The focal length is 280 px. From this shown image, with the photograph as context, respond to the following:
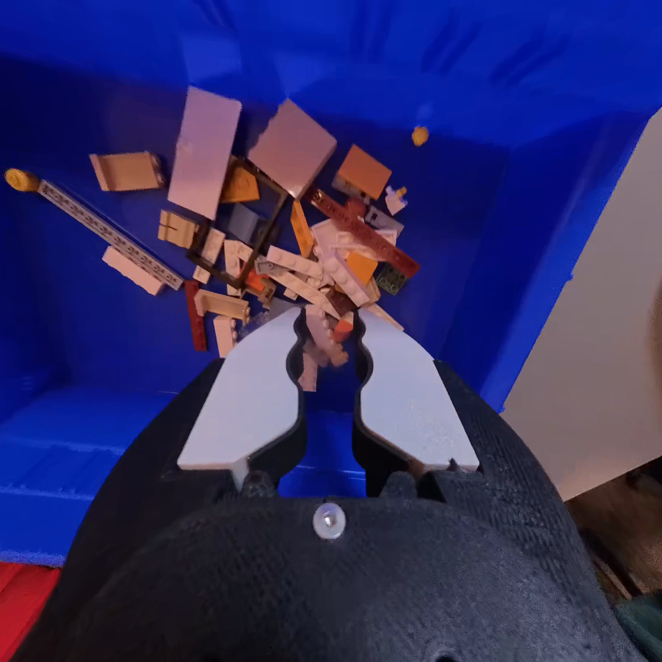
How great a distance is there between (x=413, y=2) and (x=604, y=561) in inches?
95.77

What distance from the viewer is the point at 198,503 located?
5.6 cm

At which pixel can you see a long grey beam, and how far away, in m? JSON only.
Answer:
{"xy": [107, 232], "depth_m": 0.153}

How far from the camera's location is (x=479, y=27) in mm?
73

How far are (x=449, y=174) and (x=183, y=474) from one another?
6.69 inches

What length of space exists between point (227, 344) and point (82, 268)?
94 mm

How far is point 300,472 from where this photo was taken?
0.538 feet

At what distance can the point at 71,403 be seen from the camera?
18.3cm

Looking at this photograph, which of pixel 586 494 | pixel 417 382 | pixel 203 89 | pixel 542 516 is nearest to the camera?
pixel 542 516

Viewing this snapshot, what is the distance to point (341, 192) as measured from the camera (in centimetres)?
14.7

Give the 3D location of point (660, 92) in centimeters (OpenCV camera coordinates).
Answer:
(10.2, -7.4, 8.6)

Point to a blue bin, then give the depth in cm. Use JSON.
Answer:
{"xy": [107, 358], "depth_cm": 19.0}

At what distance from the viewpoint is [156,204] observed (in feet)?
0.499

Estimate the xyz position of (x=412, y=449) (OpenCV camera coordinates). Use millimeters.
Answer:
(19, 28, 66)

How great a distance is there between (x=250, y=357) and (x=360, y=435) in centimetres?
4.6

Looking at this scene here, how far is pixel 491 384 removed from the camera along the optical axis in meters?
0.144

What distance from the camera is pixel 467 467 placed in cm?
6.3

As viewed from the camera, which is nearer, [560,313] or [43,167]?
[43,167]

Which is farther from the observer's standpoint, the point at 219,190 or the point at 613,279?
the point at 613,279
